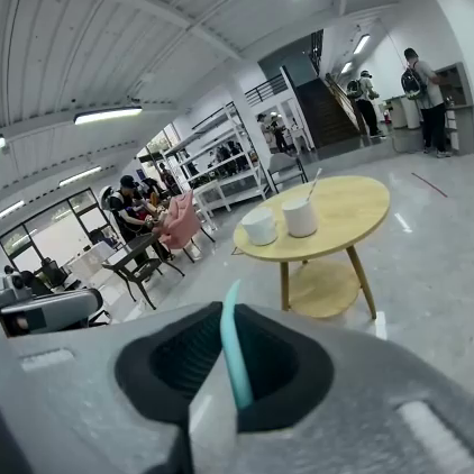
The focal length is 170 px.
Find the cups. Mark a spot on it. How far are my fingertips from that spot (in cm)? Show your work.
Where the fingertips would meet: at (214, 301), depth ≈ 10.7 cm
Cups: at (258, 226), depth ≈ 48.4 cm
Ahead = object depth − fingertip depth = 48.4 − 10.7 = 37.7 cm
Right of the fingertips ≈ 10.4 cm
Down from the fingertips ≈ -3.8 cm
Distance = √(ahead² + right² + down²) = √(37.7² + 10.4² + (-3.8)²) = 39.3 cm
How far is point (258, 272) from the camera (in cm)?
155.2
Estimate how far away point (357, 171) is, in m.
2.48
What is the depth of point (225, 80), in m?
2.97
